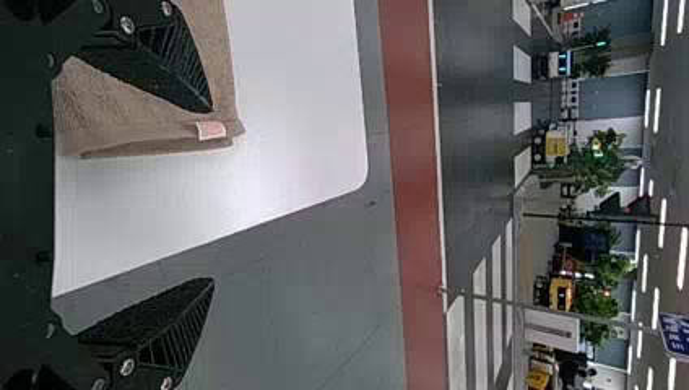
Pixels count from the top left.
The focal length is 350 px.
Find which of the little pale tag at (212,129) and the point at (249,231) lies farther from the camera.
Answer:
The point at (249,231).
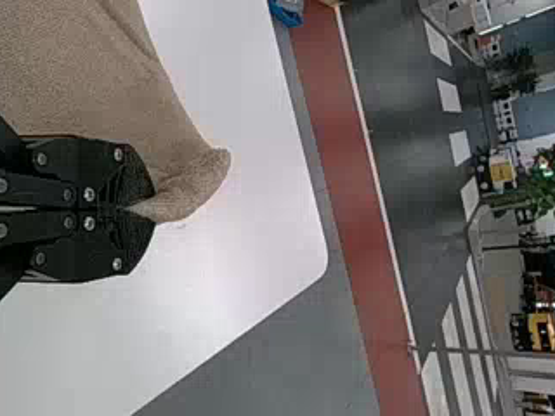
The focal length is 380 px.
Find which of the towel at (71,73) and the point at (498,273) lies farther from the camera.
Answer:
The point at (498,273).
